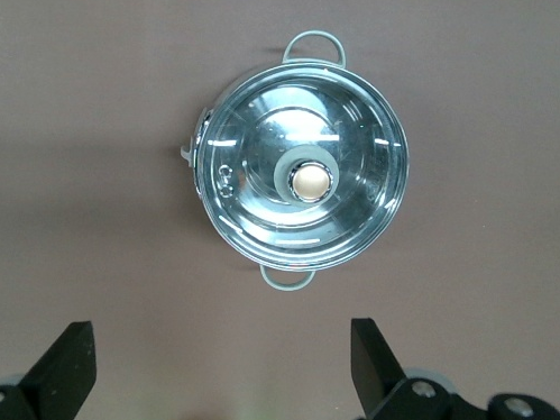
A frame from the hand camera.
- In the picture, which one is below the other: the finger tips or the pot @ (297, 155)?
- The finger tips.
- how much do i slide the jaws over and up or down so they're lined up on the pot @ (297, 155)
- 6.2 cm right, 4.0 cm up.
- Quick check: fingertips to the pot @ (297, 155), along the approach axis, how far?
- About 29.7 cm.
